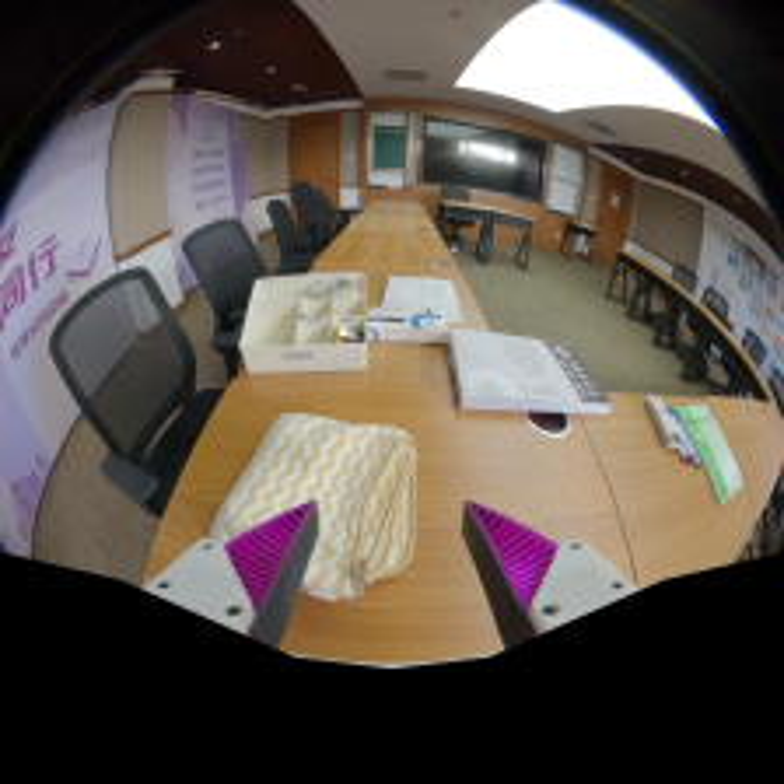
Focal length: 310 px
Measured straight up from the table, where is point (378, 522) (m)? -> It's 0.032 m up.
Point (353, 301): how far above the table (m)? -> Its height is 0.081 m.
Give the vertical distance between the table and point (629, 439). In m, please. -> Its height is 0.000 m.
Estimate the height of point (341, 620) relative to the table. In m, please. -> It's 0.000 m up.
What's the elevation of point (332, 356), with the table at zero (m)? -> It's 0.027 m up.
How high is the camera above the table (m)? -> It's 0.312 m up.
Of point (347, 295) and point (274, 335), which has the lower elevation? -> Point (274, 335) is lower.
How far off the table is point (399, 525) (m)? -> It's 0.028 m up.
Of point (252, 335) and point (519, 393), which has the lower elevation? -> Point (519, 393) is lower.
